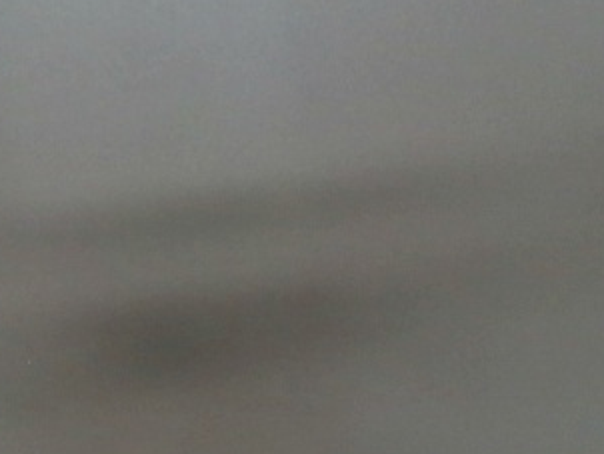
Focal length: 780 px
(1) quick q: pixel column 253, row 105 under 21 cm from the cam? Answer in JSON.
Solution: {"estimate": false}
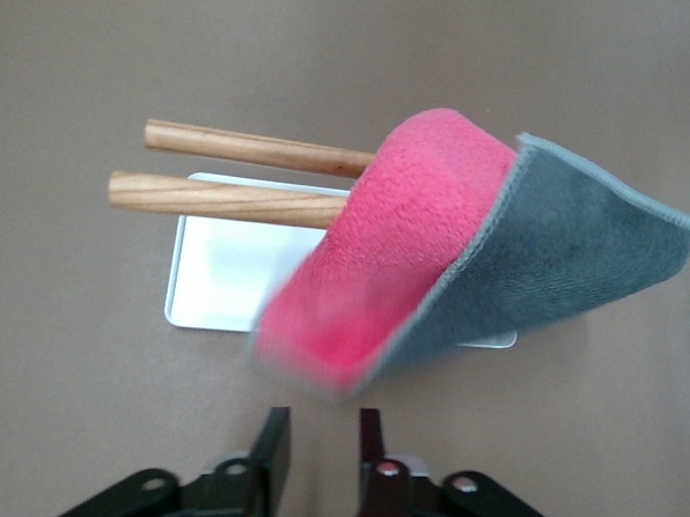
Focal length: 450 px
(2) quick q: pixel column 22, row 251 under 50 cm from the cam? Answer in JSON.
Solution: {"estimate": true}
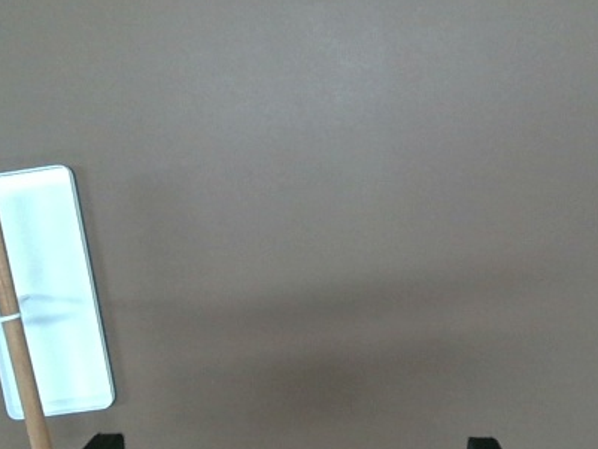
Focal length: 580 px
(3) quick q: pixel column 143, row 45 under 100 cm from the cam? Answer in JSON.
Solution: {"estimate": true}
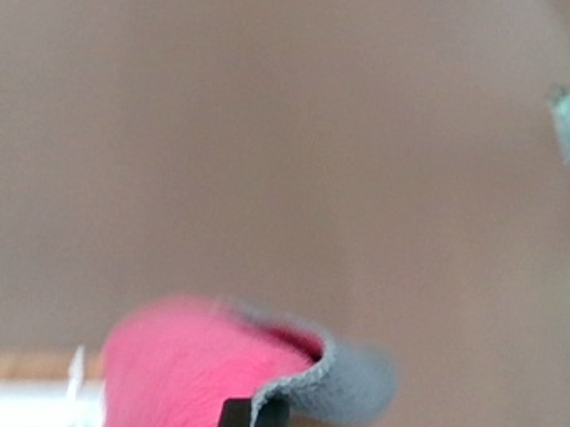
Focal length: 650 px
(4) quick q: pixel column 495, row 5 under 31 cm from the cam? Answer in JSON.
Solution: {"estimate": false}
